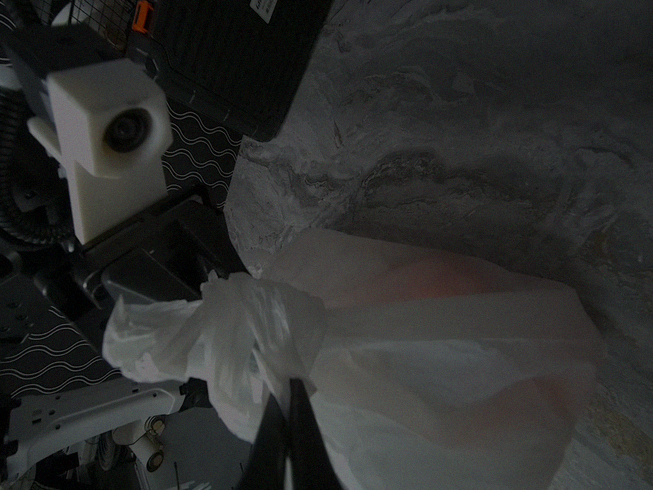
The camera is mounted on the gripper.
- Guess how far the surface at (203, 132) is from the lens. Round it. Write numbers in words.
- sixty-three centimetres
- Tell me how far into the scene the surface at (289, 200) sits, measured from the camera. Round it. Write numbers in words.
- fifty-three centimetres
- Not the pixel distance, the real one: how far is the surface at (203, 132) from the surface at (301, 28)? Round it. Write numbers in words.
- thirty-one centimetres
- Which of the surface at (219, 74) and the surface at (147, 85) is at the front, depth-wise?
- the surface at (147, 85)
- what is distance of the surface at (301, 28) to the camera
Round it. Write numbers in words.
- forty-nine centimetres
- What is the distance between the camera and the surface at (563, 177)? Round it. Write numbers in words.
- thirty-one centimetres
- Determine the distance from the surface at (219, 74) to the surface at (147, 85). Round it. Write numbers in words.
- forty centimetres
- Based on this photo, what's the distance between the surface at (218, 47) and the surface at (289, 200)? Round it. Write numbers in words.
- twenty-six centimetres
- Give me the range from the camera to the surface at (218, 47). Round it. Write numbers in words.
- forty-one centimetres
